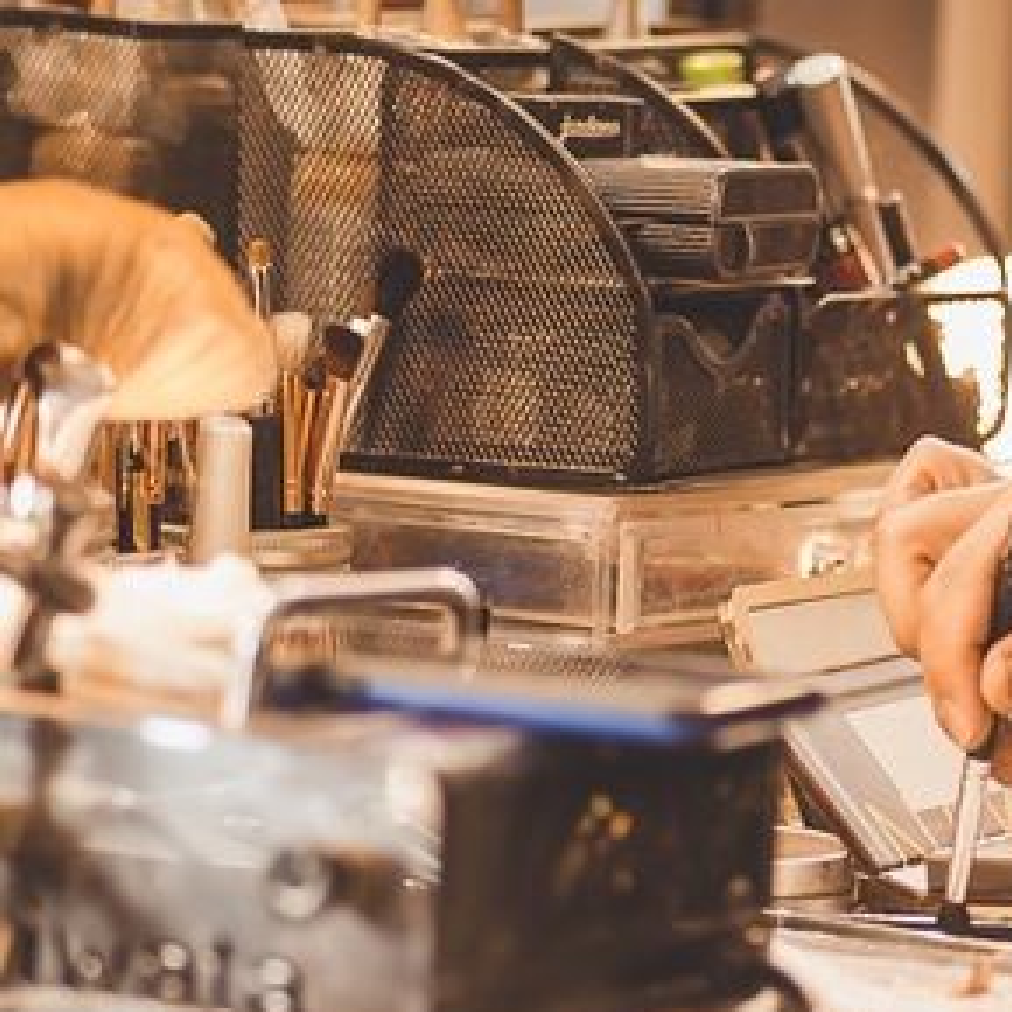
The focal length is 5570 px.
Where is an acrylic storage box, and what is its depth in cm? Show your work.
Pixel: (618, 541)
Opposite edges: (358, 548), (863, 541)
Size in pixels = √((863 − 358)² + (548 − 541)²) = 505 px
True size ≈ 15.4 cm
Depth = focal length × true size ÷ size in pixels = 5570 × 15.4 ÷ 505 = 169.9 cm
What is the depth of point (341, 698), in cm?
138.3
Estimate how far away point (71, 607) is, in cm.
141.6
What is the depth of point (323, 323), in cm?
172.8
